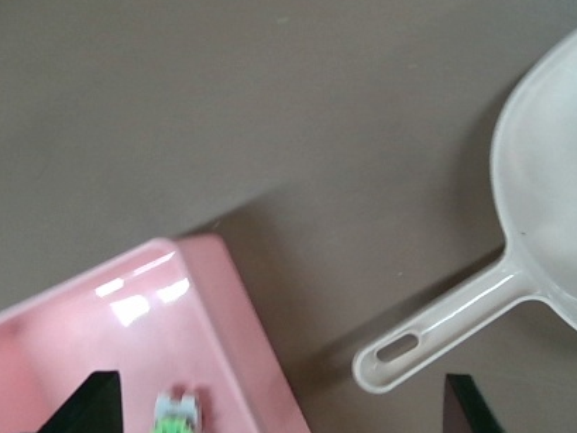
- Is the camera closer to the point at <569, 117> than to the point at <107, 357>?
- Yes.
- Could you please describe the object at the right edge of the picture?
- It is a white, round pan-like object with a handle that has a slot near its end.
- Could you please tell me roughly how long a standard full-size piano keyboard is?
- About 1.2 metres.
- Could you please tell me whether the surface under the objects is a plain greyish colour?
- Yes, the surface is a plain greyish-brown colour.
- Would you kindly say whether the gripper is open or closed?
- The gripper is open, with a wide gap between its two dark fingers.
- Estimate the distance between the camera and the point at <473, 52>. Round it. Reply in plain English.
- By my estimate, the point at <473, 52> is 0.40 meters from the camera.
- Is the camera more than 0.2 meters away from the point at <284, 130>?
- Yes.
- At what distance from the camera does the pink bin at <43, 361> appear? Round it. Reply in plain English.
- The pink bin at <43, 361> sits 0.50 meters from the camera.
